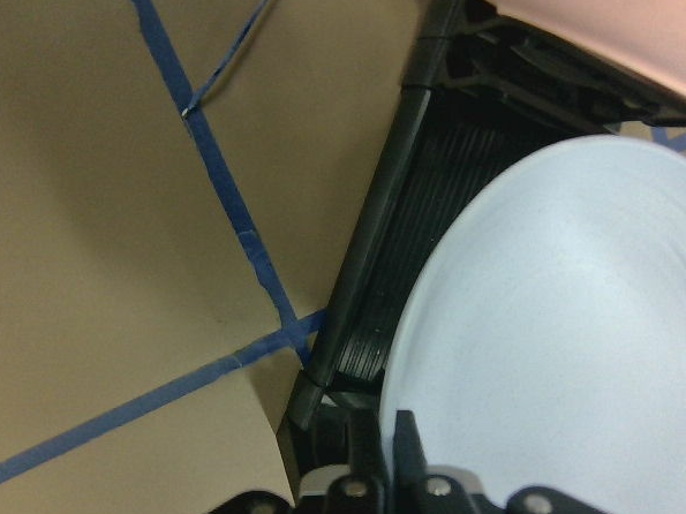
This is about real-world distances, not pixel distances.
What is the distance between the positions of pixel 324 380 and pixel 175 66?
0.560 feet

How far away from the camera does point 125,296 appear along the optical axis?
265 mm

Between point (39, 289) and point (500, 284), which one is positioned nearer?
point (500, 284)

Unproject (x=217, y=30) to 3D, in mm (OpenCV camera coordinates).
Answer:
(-60, -108, 252)

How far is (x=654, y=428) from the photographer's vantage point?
20.9cm

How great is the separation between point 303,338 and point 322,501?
0.18m

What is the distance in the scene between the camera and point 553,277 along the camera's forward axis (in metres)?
0.20

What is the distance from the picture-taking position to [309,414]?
276 mm

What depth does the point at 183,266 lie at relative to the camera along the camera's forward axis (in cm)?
26.9

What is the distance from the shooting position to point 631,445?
0.21m

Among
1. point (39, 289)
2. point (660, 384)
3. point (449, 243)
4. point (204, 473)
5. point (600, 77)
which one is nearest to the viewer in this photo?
point (449, 243)

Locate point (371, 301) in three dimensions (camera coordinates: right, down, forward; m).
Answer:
(0.015, 0.023, 0.275)

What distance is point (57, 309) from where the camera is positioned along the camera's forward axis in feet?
0.85

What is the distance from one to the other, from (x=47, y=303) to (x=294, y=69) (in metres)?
0.17

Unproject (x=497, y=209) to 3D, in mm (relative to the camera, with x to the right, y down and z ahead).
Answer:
(53, -16, 183)

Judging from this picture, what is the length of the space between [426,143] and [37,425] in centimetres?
23.9

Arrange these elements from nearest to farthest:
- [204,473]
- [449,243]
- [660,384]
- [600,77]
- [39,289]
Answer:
[449,243] → [660,384] → [600,77] → [39,289] → [204,473]

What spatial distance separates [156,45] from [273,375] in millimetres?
175

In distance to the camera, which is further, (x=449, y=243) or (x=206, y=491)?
(x=206, y=491)

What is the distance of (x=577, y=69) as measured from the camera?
237mm

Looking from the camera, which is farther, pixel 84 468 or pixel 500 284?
pixel 84 468

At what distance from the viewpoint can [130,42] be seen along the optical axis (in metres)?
0.24

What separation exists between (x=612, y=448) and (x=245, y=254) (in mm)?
185
